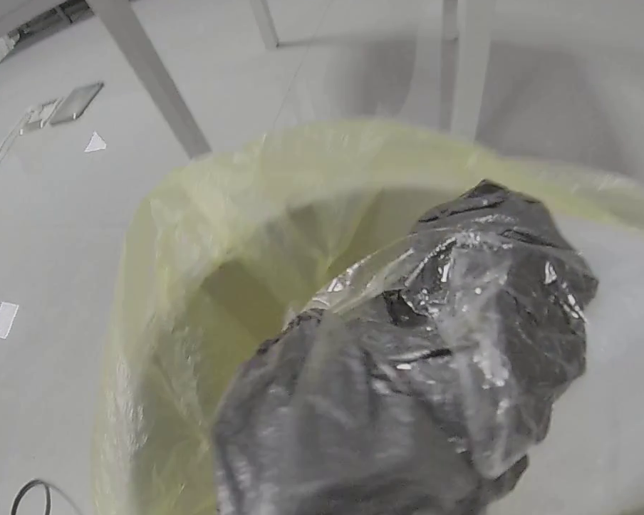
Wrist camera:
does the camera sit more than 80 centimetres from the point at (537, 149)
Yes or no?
No.

